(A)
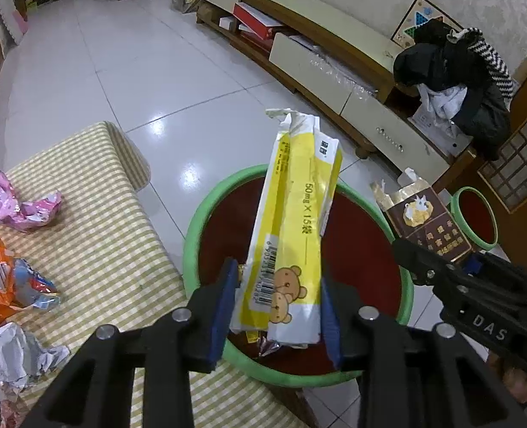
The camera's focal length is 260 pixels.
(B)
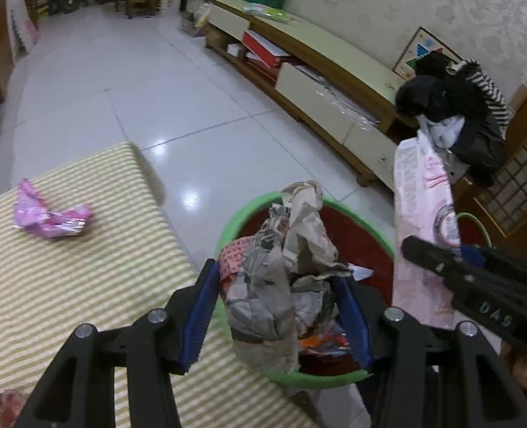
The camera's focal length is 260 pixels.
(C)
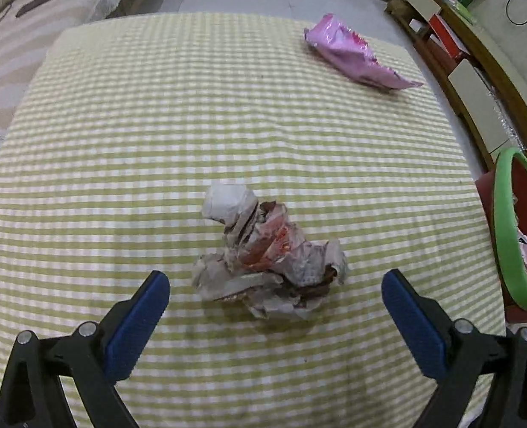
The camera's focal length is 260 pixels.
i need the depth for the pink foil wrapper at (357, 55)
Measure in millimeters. 228 mm
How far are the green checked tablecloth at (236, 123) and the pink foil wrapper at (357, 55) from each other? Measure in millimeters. 156 mm
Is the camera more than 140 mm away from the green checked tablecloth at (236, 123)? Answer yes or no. Yes
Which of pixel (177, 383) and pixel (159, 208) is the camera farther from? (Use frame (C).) Pixel (159, 208)
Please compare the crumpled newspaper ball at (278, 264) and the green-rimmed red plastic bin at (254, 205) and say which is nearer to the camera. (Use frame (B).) The crumpled newspaper ball
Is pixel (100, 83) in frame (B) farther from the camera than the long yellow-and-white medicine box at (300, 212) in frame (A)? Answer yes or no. Yes
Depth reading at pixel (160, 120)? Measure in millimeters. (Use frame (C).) 191 mm
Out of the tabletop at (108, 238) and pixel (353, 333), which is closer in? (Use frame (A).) Pixel (353, 333)
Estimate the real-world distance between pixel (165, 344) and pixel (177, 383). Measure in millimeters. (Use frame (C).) 27 mm
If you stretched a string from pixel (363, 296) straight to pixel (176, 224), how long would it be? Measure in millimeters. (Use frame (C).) 139 mm
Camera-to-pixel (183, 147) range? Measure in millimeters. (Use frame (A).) 896 mm
